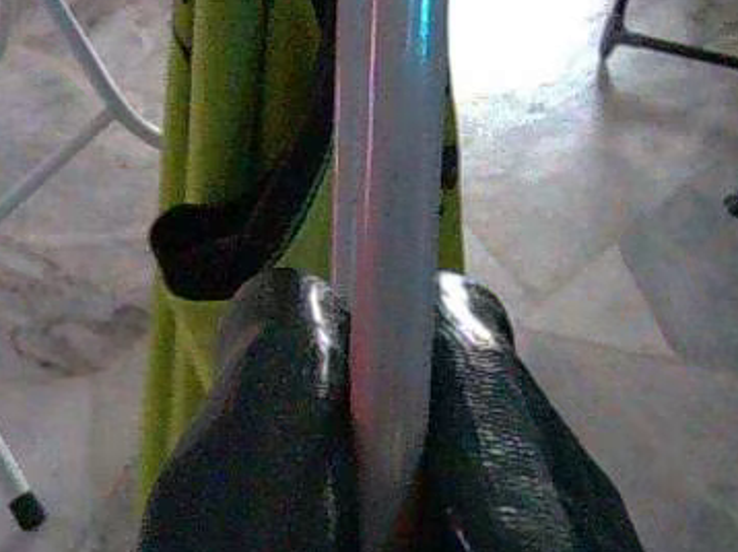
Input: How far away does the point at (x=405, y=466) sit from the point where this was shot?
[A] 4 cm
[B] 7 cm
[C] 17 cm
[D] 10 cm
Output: [B] 7 cm
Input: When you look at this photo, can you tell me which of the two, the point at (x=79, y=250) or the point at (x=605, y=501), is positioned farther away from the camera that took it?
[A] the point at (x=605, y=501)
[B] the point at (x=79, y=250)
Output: [B] the point at (x=79, y=250)
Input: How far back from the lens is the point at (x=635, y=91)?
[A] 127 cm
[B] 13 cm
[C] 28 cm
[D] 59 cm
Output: [A] 127 cm
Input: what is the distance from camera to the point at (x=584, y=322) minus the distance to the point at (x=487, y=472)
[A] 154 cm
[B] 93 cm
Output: [B] 93 cm
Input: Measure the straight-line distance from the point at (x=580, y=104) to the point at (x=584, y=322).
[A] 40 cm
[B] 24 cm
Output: [A] 40 cm
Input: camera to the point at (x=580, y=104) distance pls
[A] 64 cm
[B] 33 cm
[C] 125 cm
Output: [C] 125 cm
